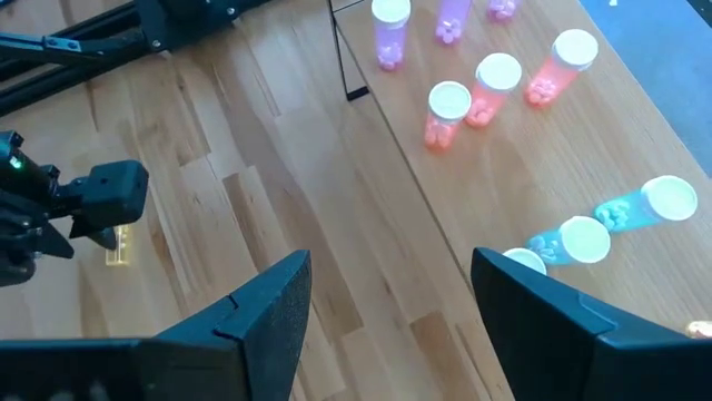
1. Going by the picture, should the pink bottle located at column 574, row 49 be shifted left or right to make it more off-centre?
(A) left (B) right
B
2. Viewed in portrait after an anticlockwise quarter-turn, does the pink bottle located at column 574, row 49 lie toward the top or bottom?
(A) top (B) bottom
A
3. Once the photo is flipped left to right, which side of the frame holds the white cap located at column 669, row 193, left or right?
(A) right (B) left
B
